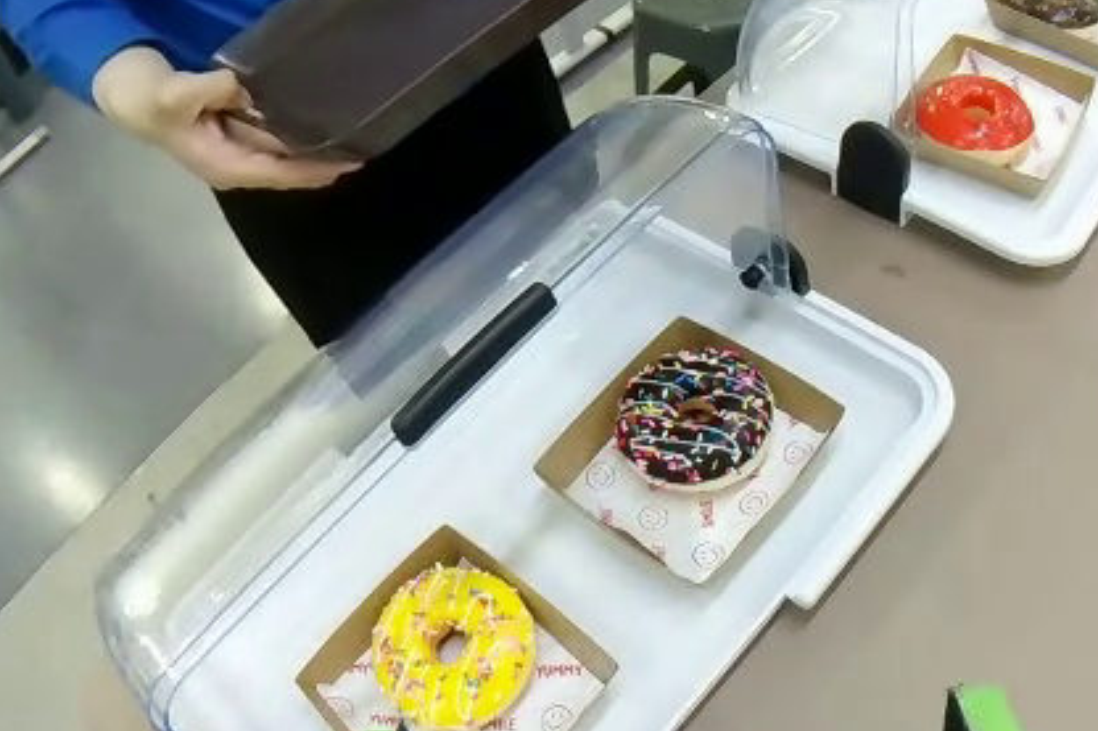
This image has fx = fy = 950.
Q: Moving the sprinkled donut located at 695,410 toward the red donut located at 972,114: is that a move to the left or to the right in this view?
A: right
Q: Which way must the sprinkled donut located at 695,410 move to reach the yellow donut located at 439,695, left or right?
A: left
Q: For moving the yellow donut located at 439,695 to the sprinkled donut located at 695,410, state the direction in the image: up or down.
A: up
Q: Is the sprinkled donut located at 695,410 too broad to fit between fingers with a 60 millimeters opening?
A: Yes
